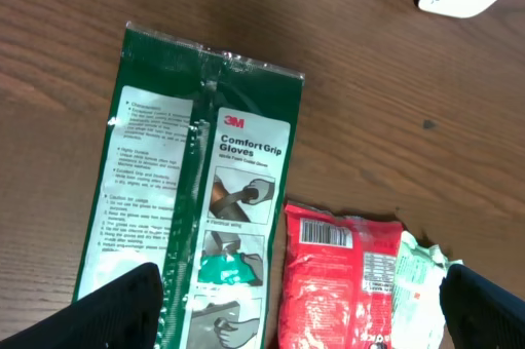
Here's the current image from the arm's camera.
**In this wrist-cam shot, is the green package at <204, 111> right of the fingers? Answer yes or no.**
no

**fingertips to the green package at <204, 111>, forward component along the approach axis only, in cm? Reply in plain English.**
In the pointing direction, the distance still to close between the jaws and the green package at <204, 111> is 17.5 cm.

